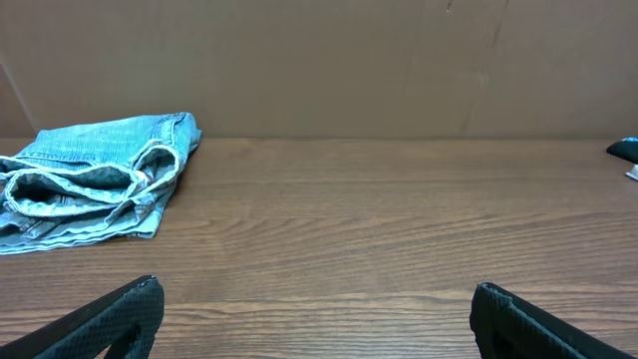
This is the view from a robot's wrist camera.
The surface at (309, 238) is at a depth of 374 millimeters.
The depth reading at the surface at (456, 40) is 547 millimeters.
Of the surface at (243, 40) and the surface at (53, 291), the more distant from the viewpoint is the surface at (243, 40).
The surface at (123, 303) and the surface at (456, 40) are 609 millimeters apart.
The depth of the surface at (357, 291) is 311 millimeters.
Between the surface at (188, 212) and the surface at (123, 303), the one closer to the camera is the surface at (123, 303).
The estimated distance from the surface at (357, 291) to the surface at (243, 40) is 422 millimeters.
